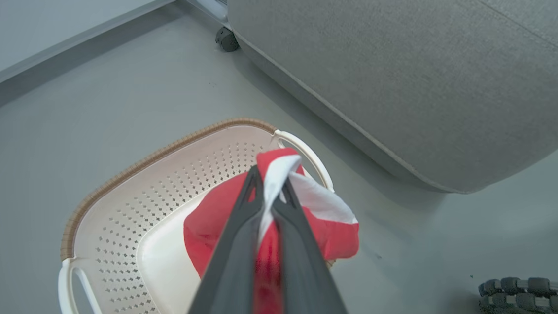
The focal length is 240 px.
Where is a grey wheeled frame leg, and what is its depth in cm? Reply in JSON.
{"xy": [226, 40], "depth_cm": 58.6}
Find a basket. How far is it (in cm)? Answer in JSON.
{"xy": [123, 249], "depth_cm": 33.4}
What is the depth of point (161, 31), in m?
0.637
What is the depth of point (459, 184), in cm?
33.4
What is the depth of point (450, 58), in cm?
25.1
